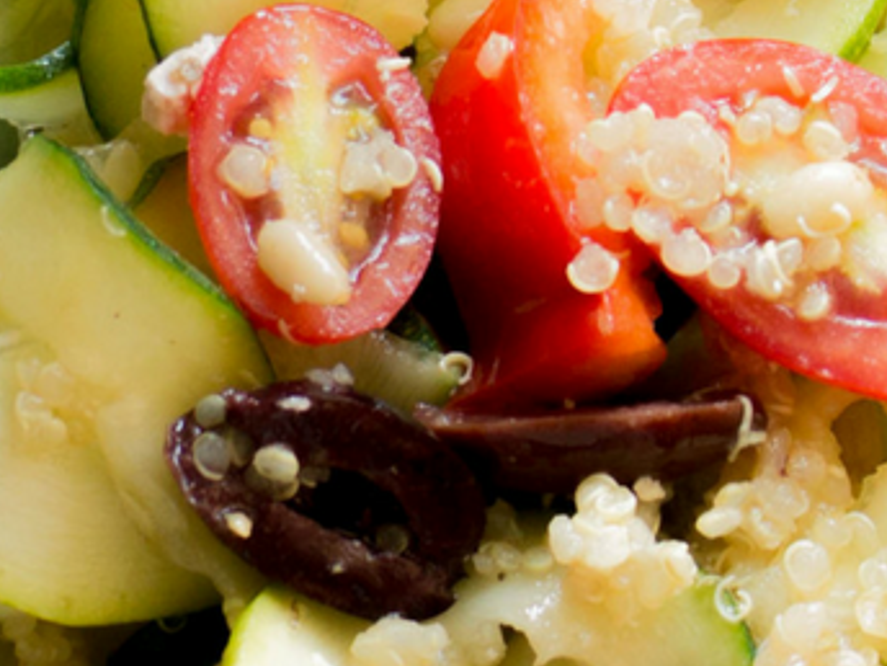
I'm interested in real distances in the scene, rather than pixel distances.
how far apart the point at x=756, y=6 and the point at x=444, y=145
No need to be exact.
=> About 1 inch, straight-line.
Camera distance of the halved cherry tomato located at x=535, y=200? No need to be exact.
=> Estimated at 11 inches.
Guess how far the kalamata olive located at x=594, y=440 is from the lens. No need to be exact.
=> It's roughly 11 inches from the lens.
In this picture, how far from the camera is the point at x=504, y=151? No need to be exact.
=> 11 inches from the camera.
What depth would a depth sensor at the camera report for the point at x=460, y=207? No need to be exact.
=> The camera is 11 inches from the point at x=460, y=207.
Tell me the distance between the camera and the point at x=444, y=145. No need to be exact.
=> 11 inches.
How far from the camera would you say the point at x=756, y=6 is? No need to be exact.
=> I'd estimate 12 inches.
